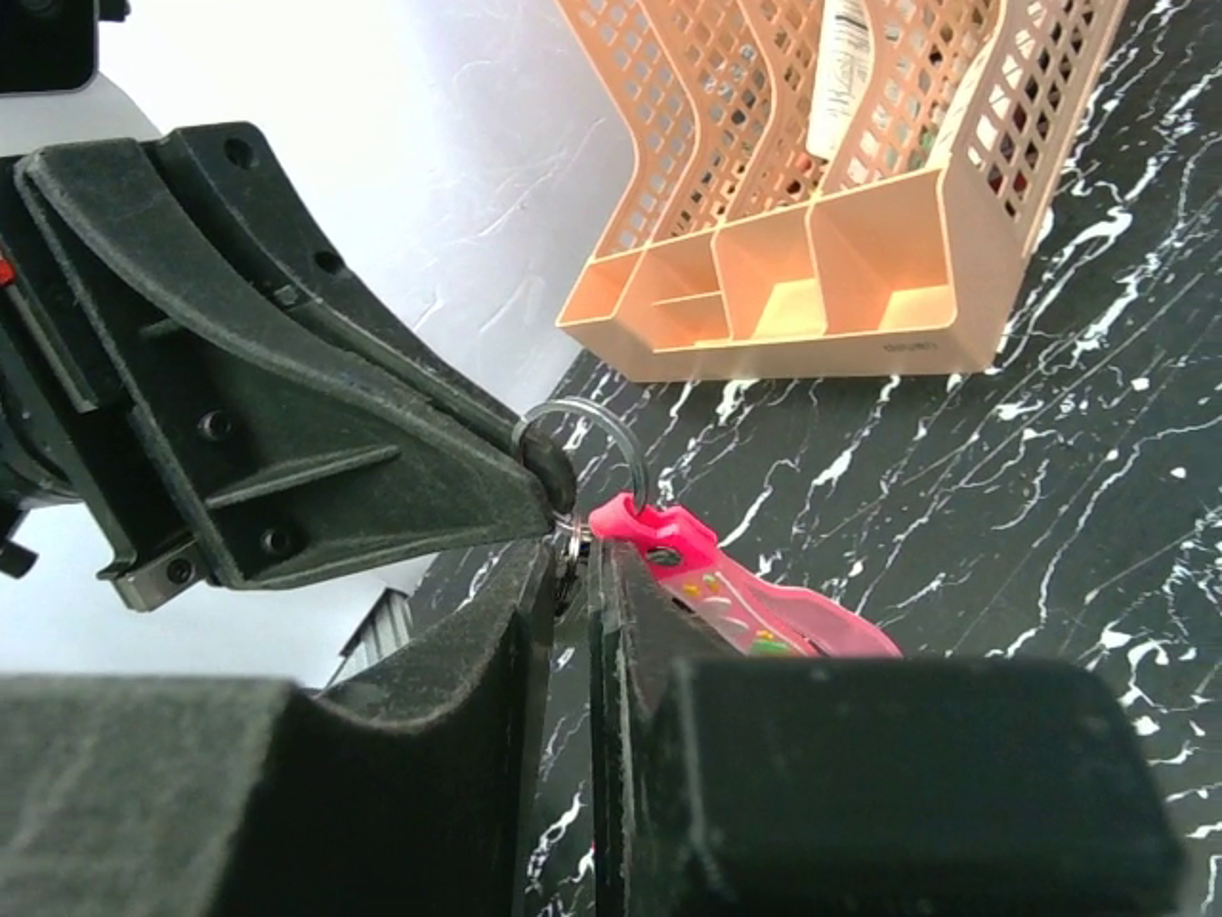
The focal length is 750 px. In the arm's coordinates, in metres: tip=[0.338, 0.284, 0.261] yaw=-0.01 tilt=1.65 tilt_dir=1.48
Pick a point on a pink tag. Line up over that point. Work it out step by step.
Pink tag: pixel (766, 619)
Going straight down, the gripper lands at: (1059, 845)
Offset right in the picture ≈ 0.014 m, ignoring height (the point only appears left of the landing spot because of the viewpoint)
Offset up in the picture ≈ -0.003 m
Picture right, in the arm's axes = (cos(yaw), sin(yaw)) = (cos(-0.01), sin(-0.01)) = (1.000, -0.010)
Picture up, in the arm's axes = (-sin(yaw), cos(yaw)) = (0.010, 1.000)
Move = offset right * picture right + offset up * picture up = 0.014 * (1.000, -0.010) + (-0.003) * (0.010, 1.000) = (0.014, -0.003) m
New position = tip + move = (0.338, 0.284) + (0.014, -0.003) = (0.352, 0.281) m
Length of the move = sqrt(0.014^2 + (-0.003)^2) = 0.014 m
Lined up to begin with (within 0.02 m)? 0.014 < 0.02, so yes
